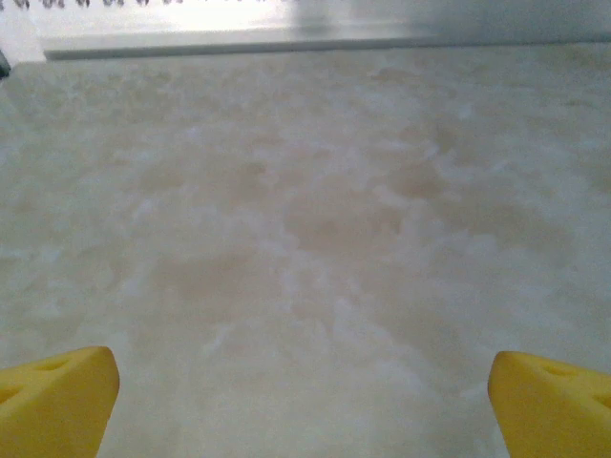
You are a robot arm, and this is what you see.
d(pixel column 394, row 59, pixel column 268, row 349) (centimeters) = 31.4
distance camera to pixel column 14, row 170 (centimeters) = 26.8
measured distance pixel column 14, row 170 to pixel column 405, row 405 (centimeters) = 29.7
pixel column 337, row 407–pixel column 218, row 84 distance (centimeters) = 29.3
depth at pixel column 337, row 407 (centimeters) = 15.9
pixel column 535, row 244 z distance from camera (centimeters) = 21.3
